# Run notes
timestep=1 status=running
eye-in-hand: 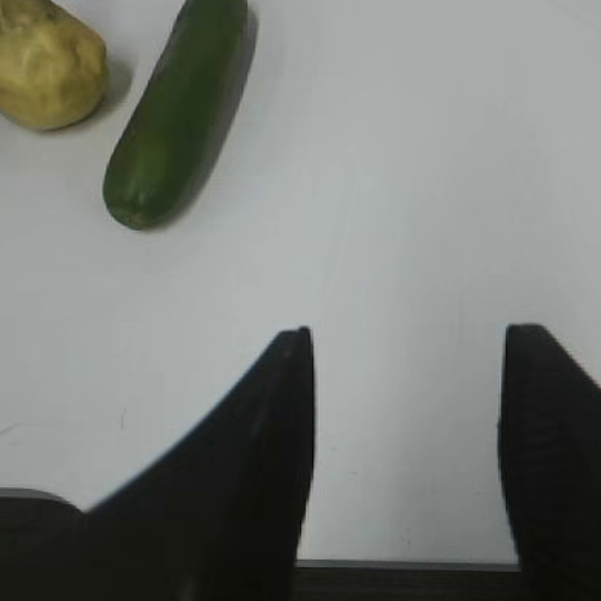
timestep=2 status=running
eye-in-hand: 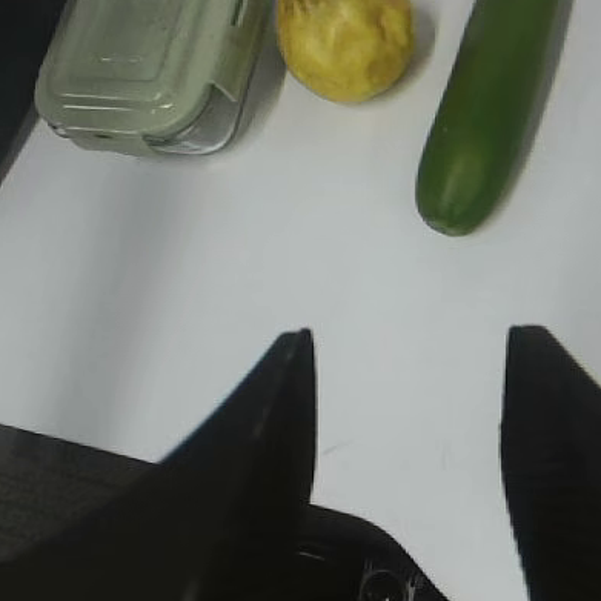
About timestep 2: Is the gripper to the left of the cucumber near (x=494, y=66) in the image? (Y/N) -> Y.
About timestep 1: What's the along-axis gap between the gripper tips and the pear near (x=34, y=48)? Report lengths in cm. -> 29.7 centimetres more.
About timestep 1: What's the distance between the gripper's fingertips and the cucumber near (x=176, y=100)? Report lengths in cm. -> The fingertips are 31.3 centimetres from the cucumber near (x=176, y=100).
